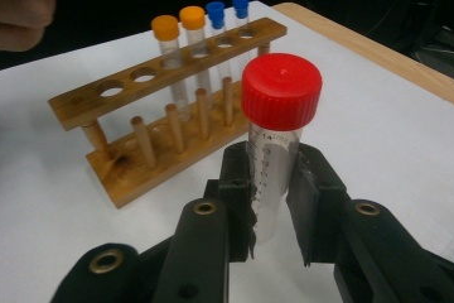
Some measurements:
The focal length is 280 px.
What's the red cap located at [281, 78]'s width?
1.7 centimeters

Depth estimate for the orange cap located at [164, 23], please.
21.5 centimeters

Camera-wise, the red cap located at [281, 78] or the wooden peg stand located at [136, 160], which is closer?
the red cap

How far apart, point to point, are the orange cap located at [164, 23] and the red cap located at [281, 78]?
19.1 centimeters

